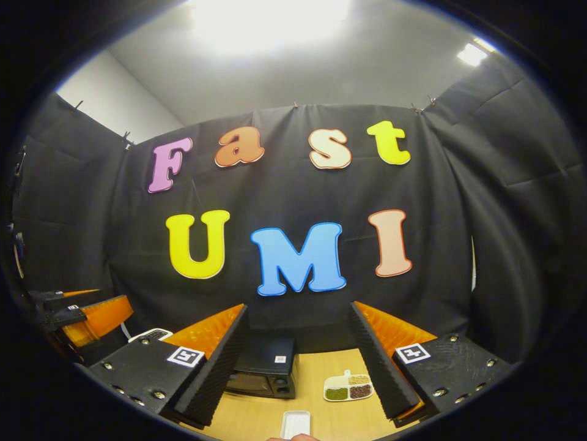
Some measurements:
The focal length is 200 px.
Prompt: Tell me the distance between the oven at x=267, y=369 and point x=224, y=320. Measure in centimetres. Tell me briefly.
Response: Estimated: 45.6 cm.

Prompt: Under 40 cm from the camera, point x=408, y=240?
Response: no

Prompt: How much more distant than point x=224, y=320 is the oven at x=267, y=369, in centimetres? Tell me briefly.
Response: Approximately 26.1 cm.

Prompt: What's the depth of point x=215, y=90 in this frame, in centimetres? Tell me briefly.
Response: The camera is 159.4 cm from point x=215, y=90.

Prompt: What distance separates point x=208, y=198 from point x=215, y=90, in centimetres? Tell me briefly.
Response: About 182.0 cm, straight-line.

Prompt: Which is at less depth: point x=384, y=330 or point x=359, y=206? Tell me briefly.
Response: That's point x=384, y=330.

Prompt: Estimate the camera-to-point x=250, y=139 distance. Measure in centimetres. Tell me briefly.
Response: It's about 82.3 cm away.

